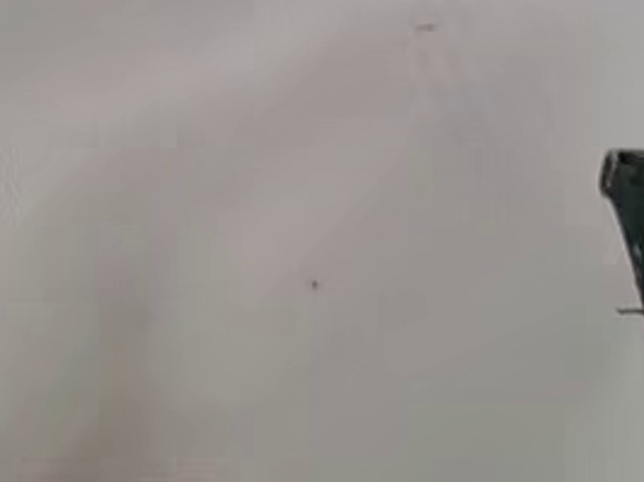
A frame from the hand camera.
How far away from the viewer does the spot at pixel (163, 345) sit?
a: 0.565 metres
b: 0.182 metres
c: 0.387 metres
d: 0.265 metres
b
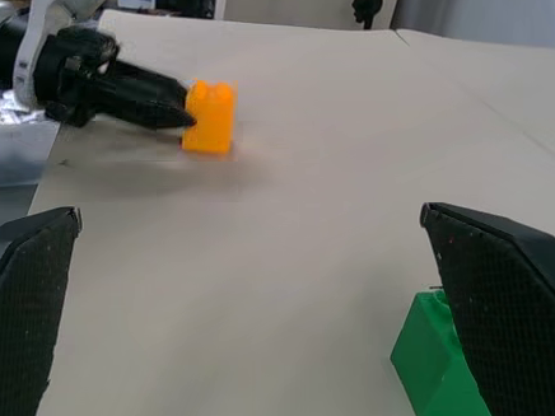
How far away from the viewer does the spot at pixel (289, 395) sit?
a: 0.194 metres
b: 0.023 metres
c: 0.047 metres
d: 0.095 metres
a
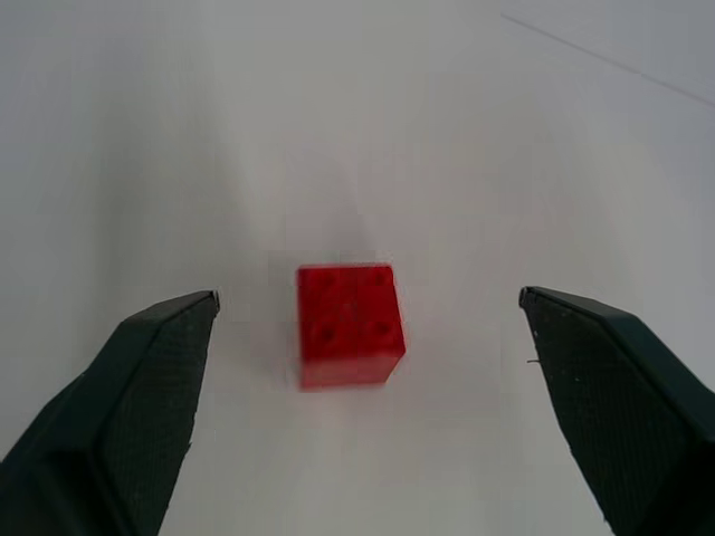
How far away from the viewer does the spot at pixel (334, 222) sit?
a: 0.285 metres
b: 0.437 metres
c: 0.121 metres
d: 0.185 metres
d
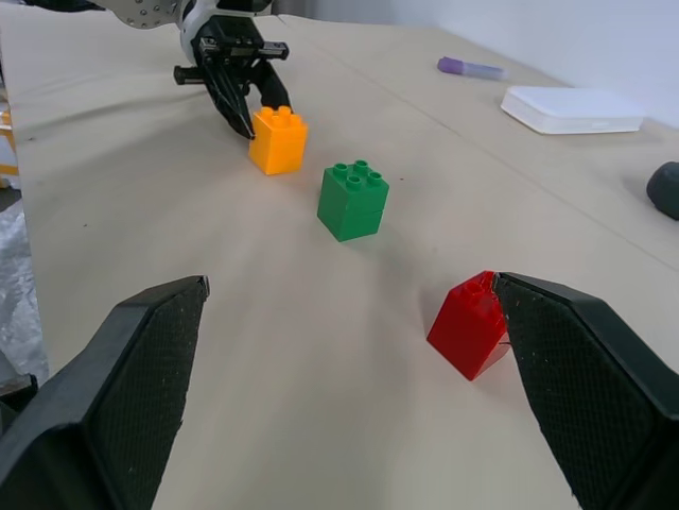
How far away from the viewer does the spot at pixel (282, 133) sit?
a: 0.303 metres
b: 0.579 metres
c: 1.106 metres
a
